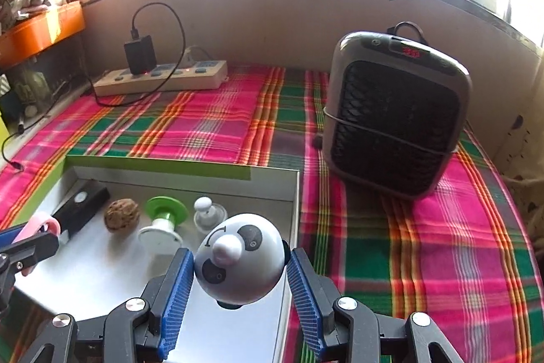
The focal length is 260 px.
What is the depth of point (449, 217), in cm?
18.2
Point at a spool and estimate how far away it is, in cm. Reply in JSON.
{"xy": [166, 212], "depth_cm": 18.2}
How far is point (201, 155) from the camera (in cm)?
26.2
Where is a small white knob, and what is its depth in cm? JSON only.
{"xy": [226, 250], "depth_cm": 10.7}
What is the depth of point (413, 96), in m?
0.140
